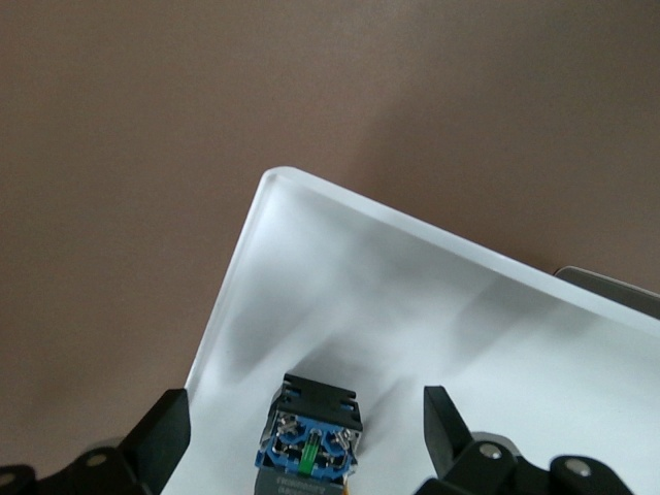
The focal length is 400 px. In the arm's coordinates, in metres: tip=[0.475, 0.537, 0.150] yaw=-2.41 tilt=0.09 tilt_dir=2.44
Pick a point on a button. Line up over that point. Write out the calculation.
Button: pixel (312, 427)
Going straight down, the gripper lands at: (307, 381)
Gap right in the picture ≈ 0.003 m
Gap up in the picture ≈ -0.009 m
Picture right, in the arm's axes = (cos(yaw), sin(yaw)) = (cos(-2.41), sin(-2.41)) = (-0.744, -0.668)
Picture up, in the arm's axes = (-sin(yaw), cos(yaw)) = (0.668, -0.744)
Move = gap right × picture right + gap up × picture up = 0.003 × (-0.744, -0.668) + (-0.009) × (0.668, -0.744) = (-0.008, 0.005) m
New position = tip + move = (0.475, 0.537) + (-0.008, 0.005) = (0.467, 0.542) m
Distance to move = √((-0.008)² + 0.005²) = 0.009 m
Lined up before the move (within 0.02 m)? 0.009 < 0.02, so yes
